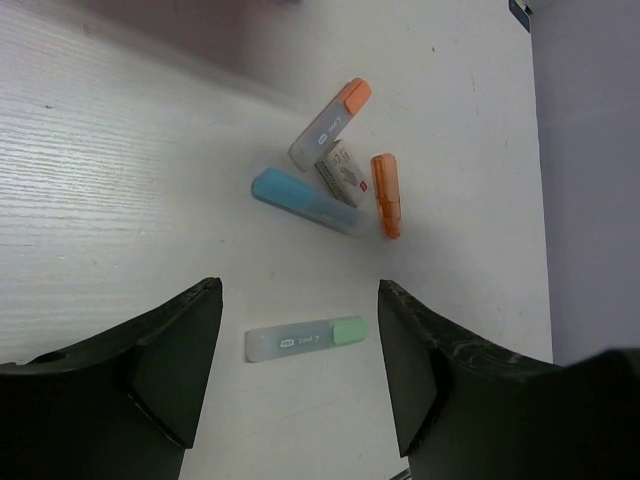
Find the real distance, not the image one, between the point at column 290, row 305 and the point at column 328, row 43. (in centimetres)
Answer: 23.9 cm
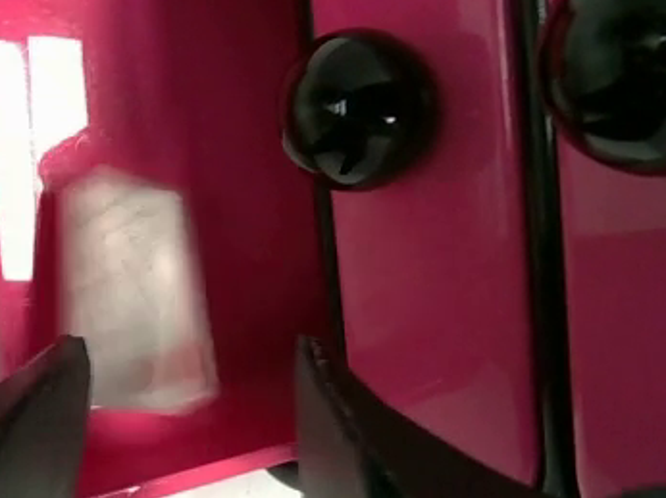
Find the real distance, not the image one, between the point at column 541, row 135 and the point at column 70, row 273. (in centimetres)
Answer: 11.1 cm
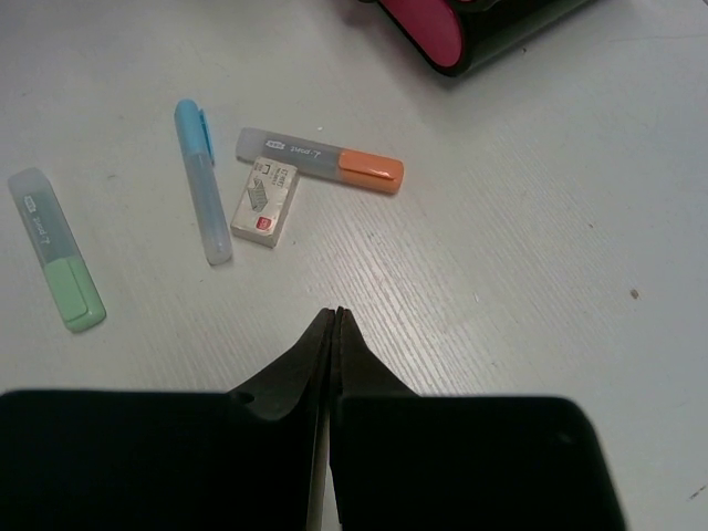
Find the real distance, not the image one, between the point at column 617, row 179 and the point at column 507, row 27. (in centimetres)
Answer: 13.8 cm
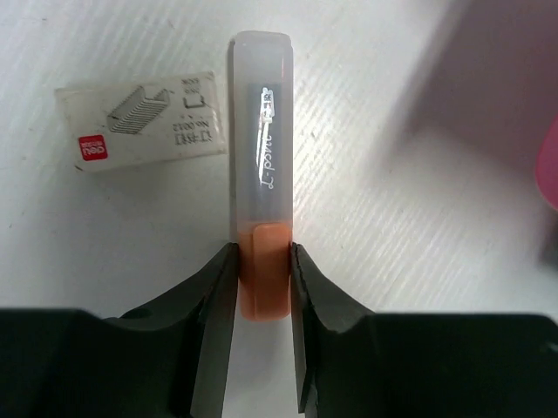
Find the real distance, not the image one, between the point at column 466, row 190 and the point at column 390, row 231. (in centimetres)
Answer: 4.5 cm
